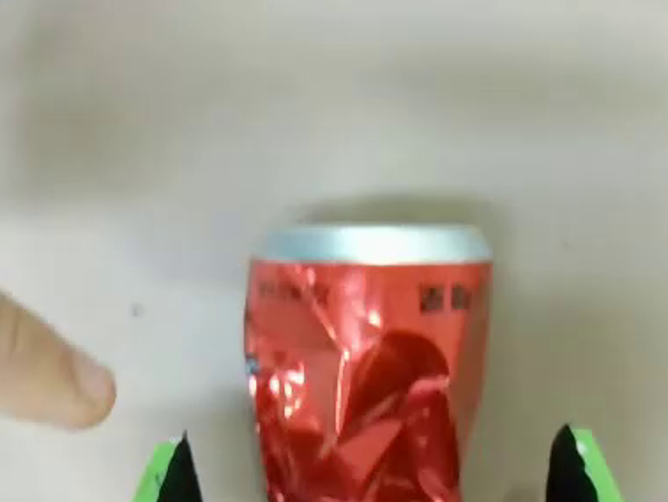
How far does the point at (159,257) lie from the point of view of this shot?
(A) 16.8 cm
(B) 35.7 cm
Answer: A
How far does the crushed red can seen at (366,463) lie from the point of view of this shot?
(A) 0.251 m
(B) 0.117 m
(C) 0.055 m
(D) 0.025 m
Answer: B
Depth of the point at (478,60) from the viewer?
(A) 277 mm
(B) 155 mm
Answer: B
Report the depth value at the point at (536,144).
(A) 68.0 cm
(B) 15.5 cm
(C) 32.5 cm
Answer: B
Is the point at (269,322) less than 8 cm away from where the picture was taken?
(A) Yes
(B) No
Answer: B
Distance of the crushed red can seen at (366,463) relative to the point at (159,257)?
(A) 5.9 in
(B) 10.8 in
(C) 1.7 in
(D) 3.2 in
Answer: D
